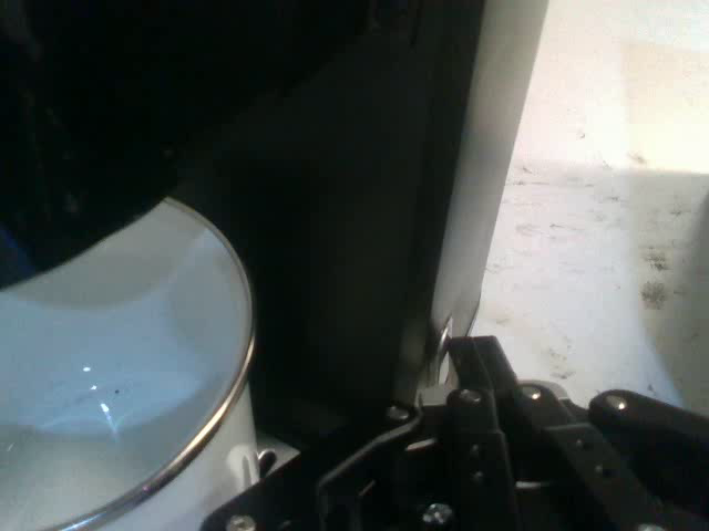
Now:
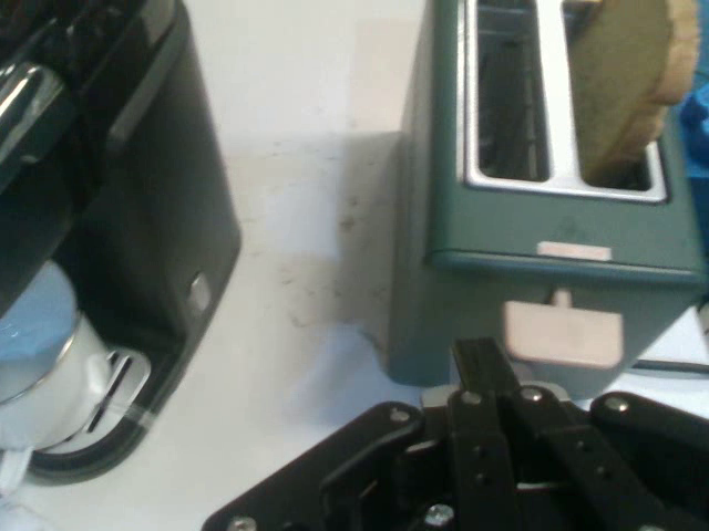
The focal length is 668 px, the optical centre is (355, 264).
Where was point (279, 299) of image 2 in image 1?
hidden
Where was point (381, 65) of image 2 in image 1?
[669, 93]
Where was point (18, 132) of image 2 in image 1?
out of view
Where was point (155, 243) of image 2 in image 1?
[443, 209]
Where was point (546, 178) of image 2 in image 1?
out of view
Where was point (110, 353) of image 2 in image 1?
[260, 451]
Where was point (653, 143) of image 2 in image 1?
out of view
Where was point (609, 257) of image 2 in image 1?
out of view
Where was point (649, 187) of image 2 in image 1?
out of view
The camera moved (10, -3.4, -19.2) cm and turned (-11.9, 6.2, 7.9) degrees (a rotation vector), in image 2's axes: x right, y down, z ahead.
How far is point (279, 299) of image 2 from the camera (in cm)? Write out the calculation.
In image 1: hidden, so can't triangulate
Depth by eye ≈ 45.7 cm
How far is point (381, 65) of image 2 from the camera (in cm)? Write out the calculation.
In image 1: (669, 93)
Lens distortion: small
Corrected for the turn = (669, 93) rotated by (11.9, -6.2, -7.9) degrees = (570, -94)
Shift in x = 570 − 381 = 189 px
Pixels from centre = 570 − 355 = 215 px
Depth = (focal length × move right − pixels from centre × move ahead) / shift = (668 × 10 − 215 × (-19.2)) / 189 = (6680 − (-4128)) / 189 = 10808 / 189 = 57.2 cm
